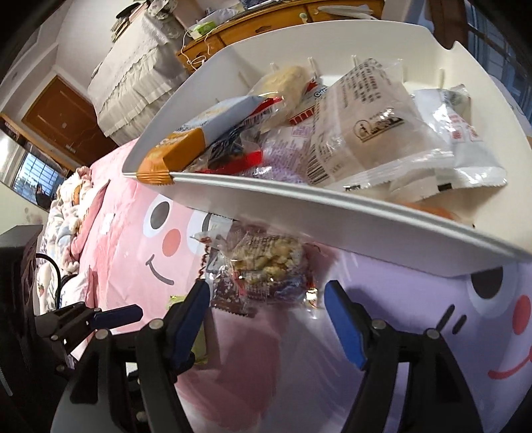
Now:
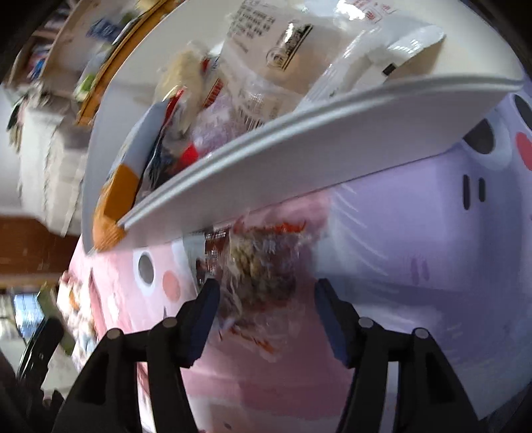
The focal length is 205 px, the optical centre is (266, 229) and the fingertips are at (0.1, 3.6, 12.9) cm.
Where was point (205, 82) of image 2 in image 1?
[302, 102]
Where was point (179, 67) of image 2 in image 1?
[289, 76]
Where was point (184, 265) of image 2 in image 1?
[193, 234]
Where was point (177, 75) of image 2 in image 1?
[283, 82]
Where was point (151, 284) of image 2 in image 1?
[155, 229]
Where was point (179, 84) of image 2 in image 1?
[280, 92]
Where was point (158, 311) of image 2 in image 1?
[146, 253]
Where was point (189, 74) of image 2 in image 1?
[292, 88]
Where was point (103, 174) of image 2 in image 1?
[177, 123]
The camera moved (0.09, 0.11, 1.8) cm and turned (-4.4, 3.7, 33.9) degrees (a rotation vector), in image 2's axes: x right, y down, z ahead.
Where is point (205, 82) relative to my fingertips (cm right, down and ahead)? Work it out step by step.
In image 1: (302, 102)
Lens distortion: too large to triangulate
Depth by eye ≈ 15.4 cm
Right of the camera ≈ -5.9 cm
Down from the camera ≈ -14.3 cm
Offset = (right, down, depth) - fingertips = (-5.9, -14.3, 15.4) - (0.1, 3.6, 12.9) = (-6.0, -17.9, 2.5) cm
Between the fingers? no
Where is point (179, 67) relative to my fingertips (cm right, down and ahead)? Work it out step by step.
In image 1: (289, 76)
Lens distortion: too large to triangulate
Depth by eye ≈ 13.6 cm
Right of the camera ≈ -8.4 cm
Down from the camera ≈ -15.6 cm
Offset = (right, down, depth) - fingertips = (-8.4, -15.6, 13.6) - (0.1, 3.6, 12.9) = (-8.5, -19.2, 0.7) cm
Between the fingers? no
